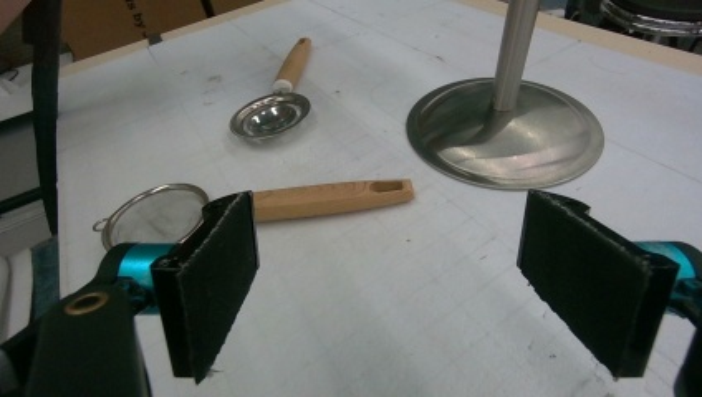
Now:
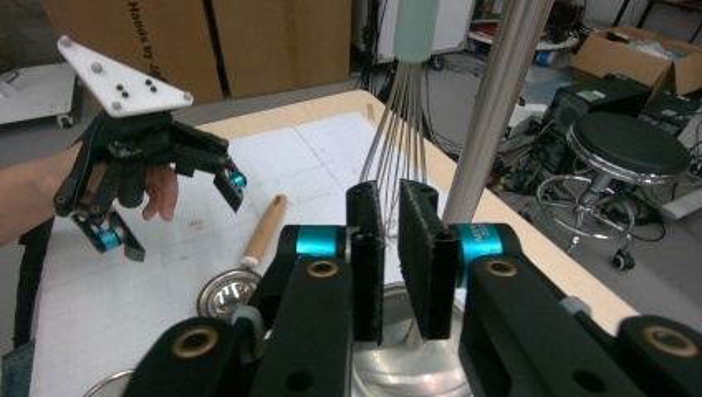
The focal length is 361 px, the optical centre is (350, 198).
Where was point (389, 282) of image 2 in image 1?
[451, 83]
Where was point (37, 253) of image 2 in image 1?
[47, 130]
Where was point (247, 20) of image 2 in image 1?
out of view
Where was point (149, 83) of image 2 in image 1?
out of view
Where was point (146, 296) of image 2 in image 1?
[172, 138]
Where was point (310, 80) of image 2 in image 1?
hidden
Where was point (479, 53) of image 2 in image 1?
out of view
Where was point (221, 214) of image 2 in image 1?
[241, 67]
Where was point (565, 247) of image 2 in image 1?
hidden
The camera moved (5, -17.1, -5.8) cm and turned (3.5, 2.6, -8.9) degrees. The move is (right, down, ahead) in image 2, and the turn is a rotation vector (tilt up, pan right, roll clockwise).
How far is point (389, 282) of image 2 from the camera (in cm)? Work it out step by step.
Match in image 1: (451, 83)
Lens distortion: small
Without the rotation = (451, 83) rotated by (-3.5, -2.6, 8.9) degrees = (446, 123)
Parallax in y = 123 - 282 = -159 px
Pixels from centre = 123 - 198 = -75 px
Depth = (focal length * move down - pixels from centre * move ahead) / parallax = (361 * (-17.1) - (-75) * (-5.8)) / (-159) = (-6173.1 - 435) / (-159) = -6608.1 / (-159) = 41.6 cm
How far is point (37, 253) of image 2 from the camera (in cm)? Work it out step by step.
Match in image 1: (47, 130)
Lens distortion: small
Without the rotation = (47, 130) rotated by (-3.5, -2.6, 8.9) degrees = (36, 102)
Parallax in y = 102 - 253 = -151 px
Pixels from centre = 102 - 198 = -96 px
Depth = (focal length * move down - pixels from centre * move ahead) / parallax = (361 * (-17.1) - (-96) * (-5.8)) / (-151) = (-6173.1 - 556.8) / (-151) = -6729.9 / (-151) = 44.6 cm
